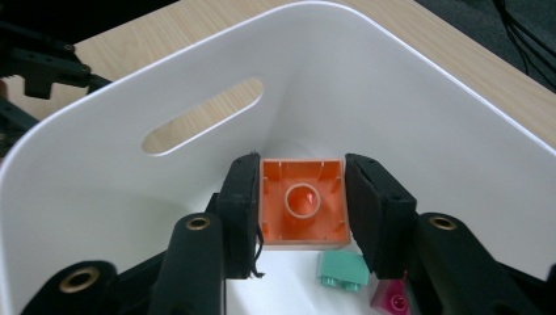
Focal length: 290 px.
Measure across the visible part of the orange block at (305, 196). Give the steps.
Actual span ~ 3.3 cm
Opposite edges: (305, 160), (305, 248)
Span in the image = 248 - 160 = 88 px
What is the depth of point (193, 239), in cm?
6.3
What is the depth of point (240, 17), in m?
0.374
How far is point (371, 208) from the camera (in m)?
0.079
